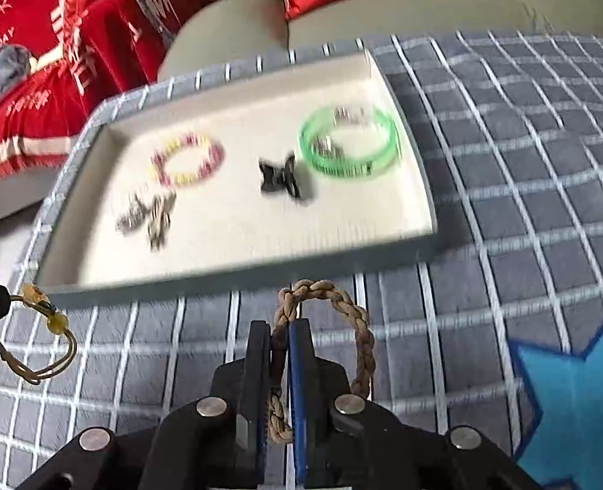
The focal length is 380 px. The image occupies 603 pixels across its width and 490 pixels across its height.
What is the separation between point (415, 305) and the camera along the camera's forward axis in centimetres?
20.6

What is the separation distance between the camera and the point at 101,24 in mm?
657

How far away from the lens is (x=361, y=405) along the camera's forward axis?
0.080 m

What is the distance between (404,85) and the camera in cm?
32.0

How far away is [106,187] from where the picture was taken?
0.336m

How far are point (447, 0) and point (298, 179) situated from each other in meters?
0.599

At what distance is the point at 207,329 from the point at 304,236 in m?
0.087

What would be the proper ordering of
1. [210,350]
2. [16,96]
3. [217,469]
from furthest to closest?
1. [16,96]
2. [210,350]
3. [217,469]

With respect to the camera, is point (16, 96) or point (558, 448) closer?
point (558, 448)

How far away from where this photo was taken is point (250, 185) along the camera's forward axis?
0.285m

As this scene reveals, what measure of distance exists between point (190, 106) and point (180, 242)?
0.522ft

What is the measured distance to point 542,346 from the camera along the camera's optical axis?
17.4 cm

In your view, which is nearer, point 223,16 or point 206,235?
point 206,235

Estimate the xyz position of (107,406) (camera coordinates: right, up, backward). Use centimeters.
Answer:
(-12.6, -10.8, -21.0)

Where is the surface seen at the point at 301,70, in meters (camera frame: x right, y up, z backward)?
(0.002, 0.161, -0.323)

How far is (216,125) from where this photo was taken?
343 mm

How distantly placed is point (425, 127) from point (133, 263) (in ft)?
0.831

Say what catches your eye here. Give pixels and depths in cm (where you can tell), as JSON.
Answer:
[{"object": "pink-yellow bead bracelet", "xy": [187, 160]}, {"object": "green bangle", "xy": [347, 144]}, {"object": "black clip", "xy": [279, 181], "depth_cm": 26.6}, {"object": "yellow cord bracelet", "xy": [40, 350]}, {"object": "cream-lined jewelry tray", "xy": [224, 281], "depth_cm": 22.1}, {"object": "blue star", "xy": [587, 409]}]
